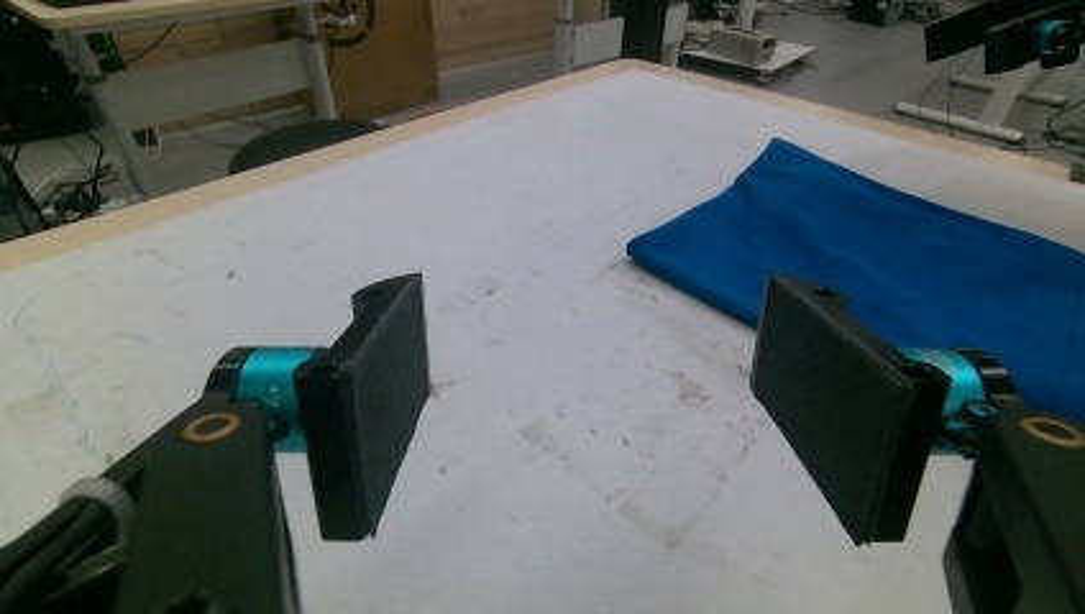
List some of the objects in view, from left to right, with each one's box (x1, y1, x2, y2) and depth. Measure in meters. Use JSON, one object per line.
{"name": "white desk", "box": [0, 61, 1085, 614], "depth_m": 0.233}
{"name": "white desk", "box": [10, 0, 335, 197], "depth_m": 1.453}
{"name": "black stool", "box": [228, 120, 384, 174], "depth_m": 1.069}
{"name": "blue cloth", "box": [627, 141, 1085, 420], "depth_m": 0.326}

